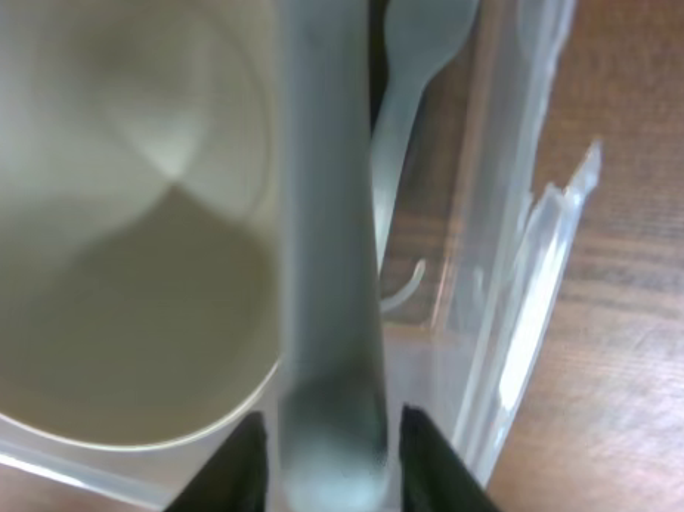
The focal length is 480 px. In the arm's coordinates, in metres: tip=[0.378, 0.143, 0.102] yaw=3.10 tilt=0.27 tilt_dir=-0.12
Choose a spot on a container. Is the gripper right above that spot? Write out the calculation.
Container: pixel (488, 241)
Spot straight below the gripper: (319, 436)
Offset right in the image ≈ 0.034 m
Offset up in the image ≈ 0.005 m
Image right, in the arm's axes = (cos(yaw), sin(yaw)) = (cos(3.10), sin(3.10)) = (-0.999, 0.042)
Image up, in the arm's axes = (-sin(yaw), cos(yaw)) = (-0.042, -0.999)
Move = offset right × image right + offset up × image up = 0.034 × (-0.999, 0.042) + 0.005 × (-0.042, -0.999) = (-0.034, -0.004) m
Target = tip + move = (0.378, 0.143) + (-0.034, -0.004) = (0.344, 0.139) m
Distance to move = √((-0.034)² + (-0.004)²) = 0.034 m
Lined up (within 0.02 m)? 0.034 ≥ 0.02, so no
